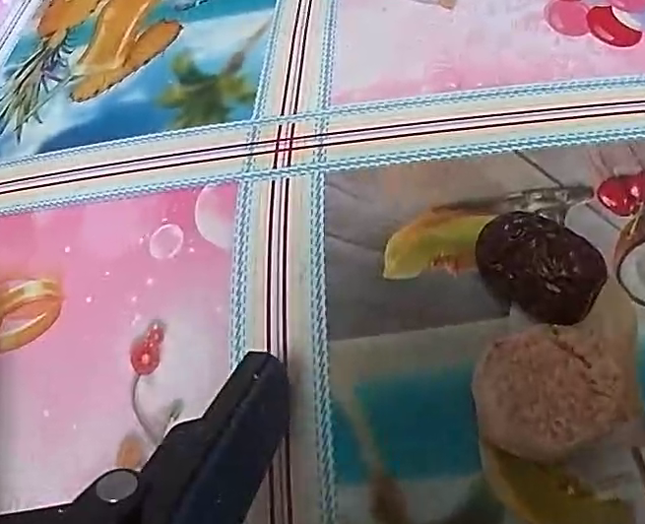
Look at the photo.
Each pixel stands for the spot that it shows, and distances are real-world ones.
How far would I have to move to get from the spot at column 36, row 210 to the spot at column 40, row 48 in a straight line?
about 9.0 centimeters

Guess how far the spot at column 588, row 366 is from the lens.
about 10.1 centimeters

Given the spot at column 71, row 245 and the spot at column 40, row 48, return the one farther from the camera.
the spot at column 40, row 48

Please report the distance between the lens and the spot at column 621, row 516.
about 10.0 centimeters

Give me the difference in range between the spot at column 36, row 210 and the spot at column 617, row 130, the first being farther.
about 3.3 centimeters

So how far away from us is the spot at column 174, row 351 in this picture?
about 14.1 centimeters

